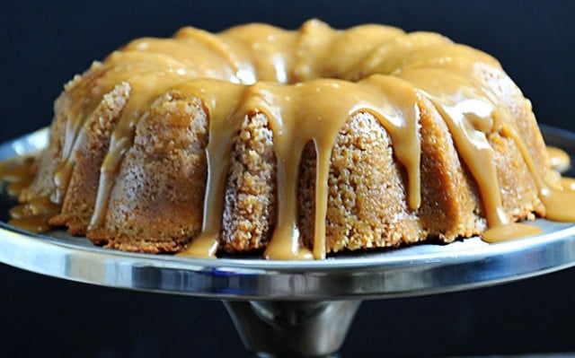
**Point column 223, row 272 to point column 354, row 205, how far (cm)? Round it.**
approx. 9cm

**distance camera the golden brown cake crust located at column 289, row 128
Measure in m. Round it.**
approx. 0.73m

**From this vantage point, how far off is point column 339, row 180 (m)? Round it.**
approx. 0.73m

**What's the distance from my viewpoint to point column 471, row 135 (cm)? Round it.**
approx. 76cm

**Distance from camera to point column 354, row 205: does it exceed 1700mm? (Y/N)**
N

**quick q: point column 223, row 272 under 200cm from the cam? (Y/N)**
Y

